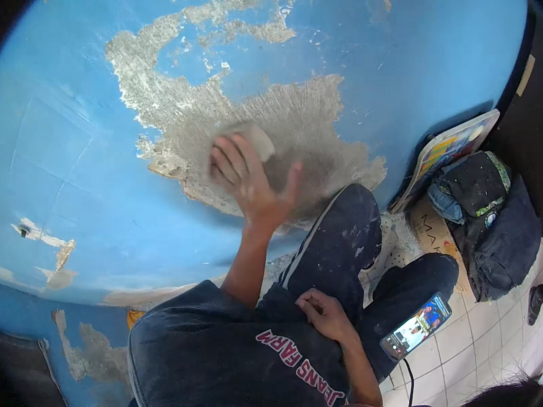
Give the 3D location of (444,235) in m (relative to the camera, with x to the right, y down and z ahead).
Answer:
(0.541, 0.099, 0.484)

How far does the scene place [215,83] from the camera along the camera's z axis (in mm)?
180

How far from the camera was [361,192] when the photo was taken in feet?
1.468

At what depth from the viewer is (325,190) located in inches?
18.99

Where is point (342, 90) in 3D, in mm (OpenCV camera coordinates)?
(89, -147, 230)

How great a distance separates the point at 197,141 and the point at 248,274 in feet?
0.821

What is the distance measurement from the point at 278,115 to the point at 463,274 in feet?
2.374

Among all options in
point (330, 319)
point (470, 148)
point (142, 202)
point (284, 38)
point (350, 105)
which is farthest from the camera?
point (470, 148)

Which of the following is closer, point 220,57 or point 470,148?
point 220,57

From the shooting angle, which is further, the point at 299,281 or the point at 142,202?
the point at 299,281

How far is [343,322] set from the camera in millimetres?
332

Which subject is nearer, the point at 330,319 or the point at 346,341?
the point at 346,341

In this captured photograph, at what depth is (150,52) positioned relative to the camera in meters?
0.122

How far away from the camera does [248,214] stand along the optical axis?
1.093 ft

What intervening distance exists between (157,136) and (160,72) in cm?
8.4

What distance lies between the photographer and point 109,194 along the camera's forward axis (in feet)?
0.797

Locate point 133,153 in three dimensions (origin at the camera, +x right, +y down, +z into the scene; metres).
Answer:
(-0.171, -0.061, 0.210)

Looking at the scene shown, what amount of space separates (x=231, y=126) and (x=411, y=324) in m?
0.467

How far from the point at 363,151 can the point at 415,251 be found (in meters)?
0.672

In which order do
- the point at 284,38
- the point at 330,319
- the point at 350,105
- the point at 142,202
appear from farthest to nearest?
the point at 330,319 > the point at 142,202 > the point at 350,105 > the point at 284,38

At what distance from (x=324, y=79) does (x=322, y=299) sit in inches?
14.82

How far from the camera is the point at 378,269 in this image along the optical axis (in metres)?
0.807

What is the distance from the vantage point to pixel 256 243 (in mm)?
348
